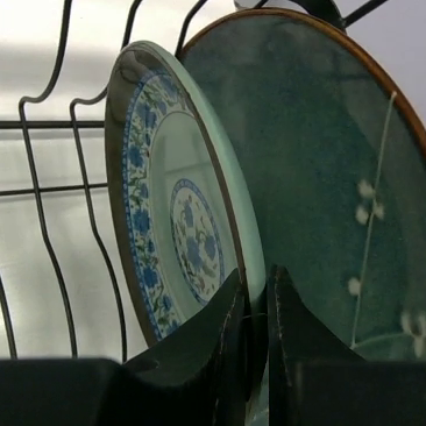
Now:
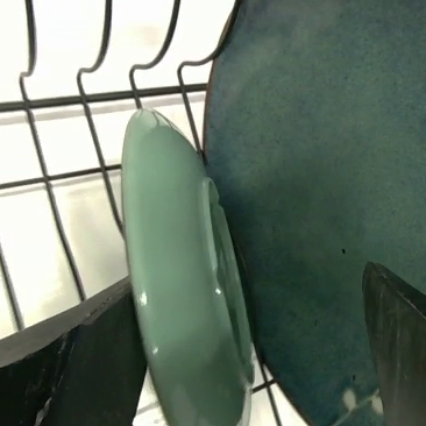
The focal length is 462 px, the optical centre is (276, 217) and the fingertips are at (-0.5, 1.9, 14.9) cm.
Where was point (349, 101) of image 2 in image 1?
[264, 151]
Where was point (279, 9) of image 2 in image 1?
[211, 70]
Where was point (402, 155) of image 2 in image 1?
[302, 199]
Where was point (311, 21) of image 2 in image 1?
[237, 83]
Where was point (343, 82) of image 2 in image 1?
[260, 134]
